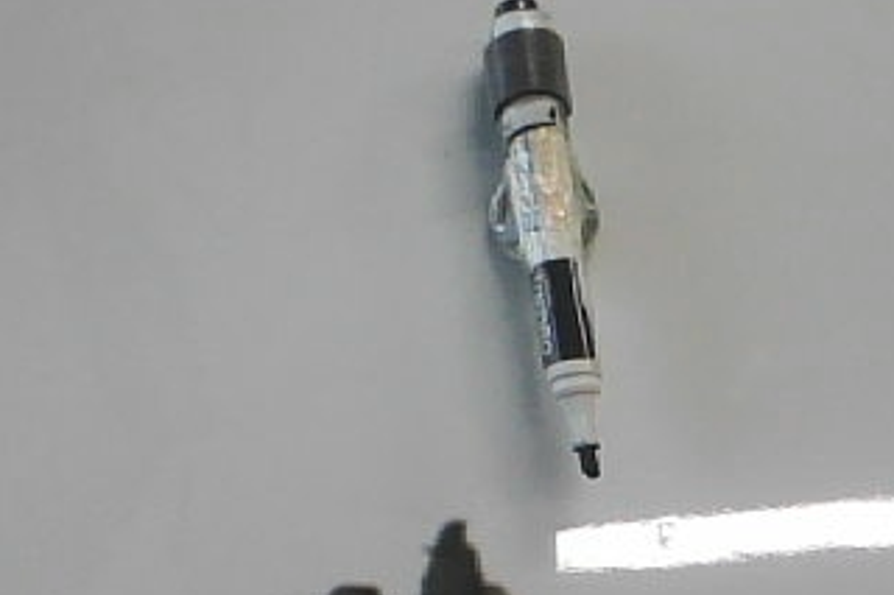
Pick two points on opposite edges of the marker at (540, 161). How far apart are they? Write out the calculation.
Actual size ≈ 11.1 cm
Endpoints: (535, 0), (549, 385)
Size in pixels = √((549 - 535)² + (385 - 0)²) = 385 px
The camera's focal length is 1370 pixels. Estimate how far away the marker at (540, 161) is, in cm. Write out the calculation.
Depth = focal length · actual size / size in pixels = 1370 · 11.1 / 385 = 39.5 cm
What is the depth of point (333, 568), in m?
0.375
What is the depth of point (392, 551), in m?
0.375
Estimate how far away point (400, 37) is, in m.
0.411
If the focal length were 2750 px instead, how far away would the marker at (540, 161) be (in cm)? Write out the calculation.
Depth = focal length · actual size / size in pixels = 2750 · 11.1 / 385 = 79.3 cm
